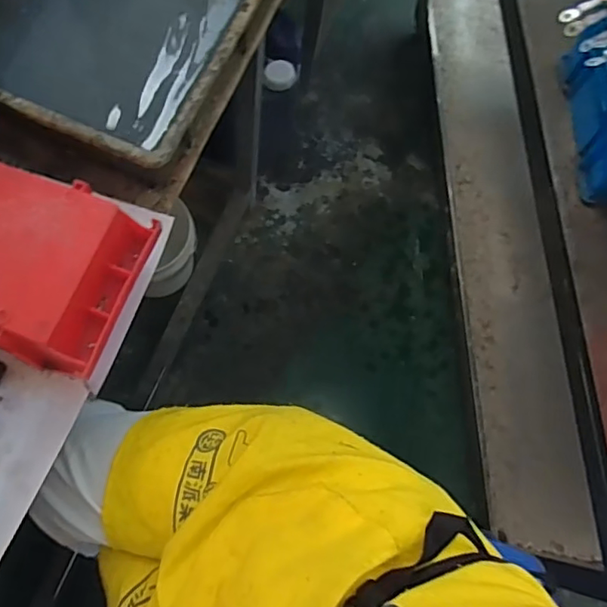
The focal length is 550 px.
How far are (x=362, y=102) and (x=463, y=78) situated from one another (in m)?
0.278

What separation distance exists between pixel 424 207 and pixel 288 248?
0.418 metres

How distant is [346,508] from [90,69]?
694 millimetres

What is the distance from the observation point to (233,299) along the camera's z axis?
1.410 m

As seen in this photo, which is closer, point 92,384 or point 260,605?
point 260,605

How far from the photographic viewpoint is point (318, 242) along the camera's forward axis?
148.7 cm

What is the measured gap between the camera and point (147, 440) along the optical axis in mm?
533

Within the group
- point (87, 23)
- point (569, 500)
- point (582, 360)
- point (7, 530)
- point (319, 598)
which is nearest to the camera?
point (319, 598)

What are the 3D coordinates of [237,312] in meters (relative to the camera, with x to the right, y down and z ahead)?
(-0.180, 0.015, 1.401)

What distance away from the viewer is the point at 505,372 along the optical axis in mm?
1291

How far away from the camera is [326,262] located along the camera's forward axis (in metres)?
1.476

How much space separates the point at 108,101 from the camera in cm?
82.4

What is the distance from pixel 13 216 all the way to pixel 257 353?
967mm

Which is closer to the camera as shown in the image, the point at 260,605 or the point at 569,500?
the point at 260,605

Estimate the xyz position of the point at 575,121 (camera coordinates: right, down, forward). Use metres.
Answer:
(0.457, -0.320, 1.012)

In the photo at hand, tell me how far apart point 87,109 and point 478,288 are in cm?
94.8

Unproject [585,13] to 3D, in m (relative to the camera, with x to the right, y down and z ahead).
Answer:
(0.267, -0.285, 0.565)

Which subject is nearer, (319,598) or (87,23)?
(319,598)

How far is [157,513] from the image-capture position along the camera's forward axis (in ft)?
1.689

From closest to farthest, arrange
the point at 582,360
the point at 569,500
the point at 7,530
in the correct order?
the point at 7,530
the point at 582,360
the point at 569,500

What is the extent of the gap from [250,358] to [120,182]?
825mm

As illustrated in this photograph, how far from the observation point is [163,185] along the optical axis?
2.036 feet

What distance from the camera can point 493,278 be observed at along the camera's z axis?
136.0 cm
